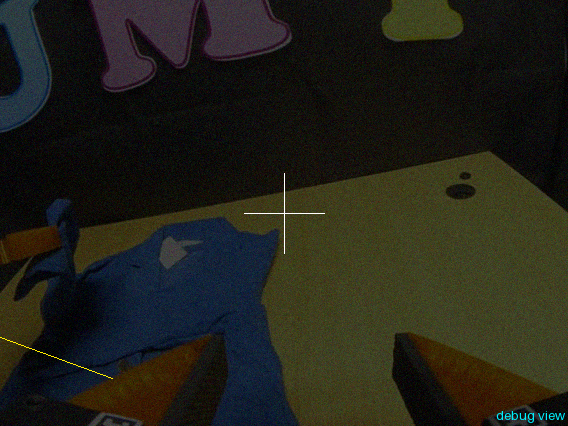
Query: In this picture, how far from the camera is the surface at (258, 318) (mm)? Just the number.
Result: 399
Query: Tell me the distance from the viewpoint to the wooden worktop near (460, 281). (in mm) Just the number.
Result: 392
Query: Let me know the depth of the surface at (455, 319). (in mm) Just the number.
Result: 343
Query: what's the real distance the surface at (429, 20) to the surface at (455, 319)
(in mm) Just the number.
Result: 532
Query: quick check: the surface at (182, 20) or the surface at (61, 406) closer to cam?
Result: surface at (61, 406)
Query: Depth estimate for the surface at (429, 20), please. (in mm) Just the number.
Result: 486
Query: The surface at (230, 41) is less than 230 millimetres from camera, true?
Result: No.
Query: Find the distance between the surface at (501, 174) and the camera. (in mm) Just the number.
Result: 582
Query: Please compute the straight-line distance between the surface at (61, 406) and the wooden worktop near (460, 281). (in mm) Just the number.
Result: 428
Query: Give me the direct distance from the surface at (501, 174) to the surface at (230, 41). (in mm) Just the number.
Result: 566
